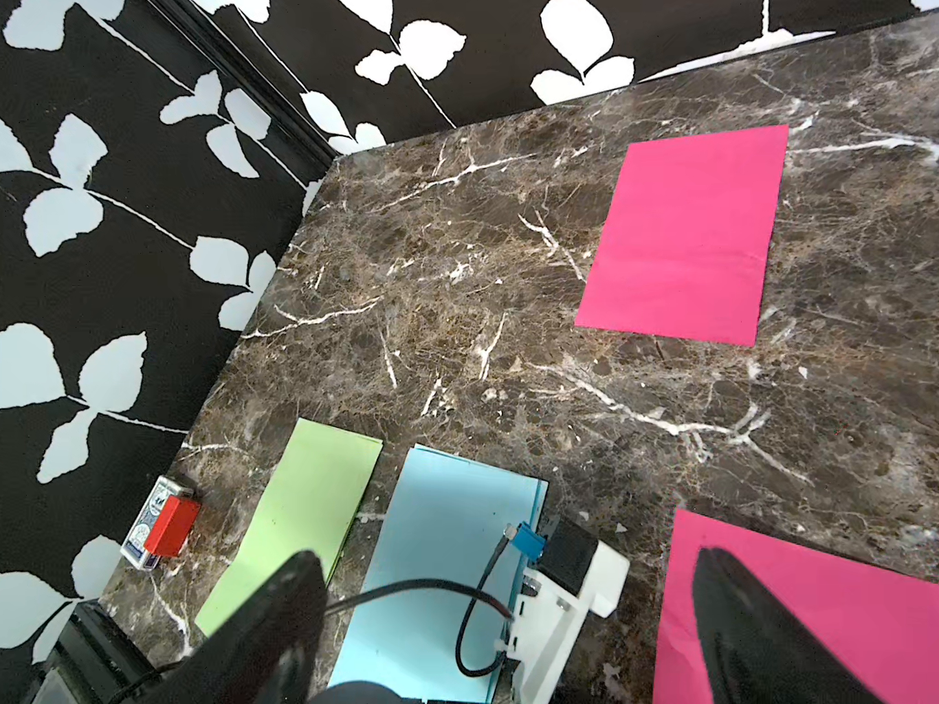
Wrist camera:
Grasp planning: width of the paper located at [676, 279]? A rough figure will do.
15cm
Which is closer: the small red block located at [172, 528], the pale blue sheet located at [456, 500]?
Looks like the pale blue sheet.
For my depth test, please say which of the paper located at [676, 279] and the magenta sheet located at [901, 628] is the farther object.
That's the paper.
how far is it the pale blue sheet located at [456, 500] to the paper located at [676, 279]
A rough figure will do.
Around 26cm, point to point.
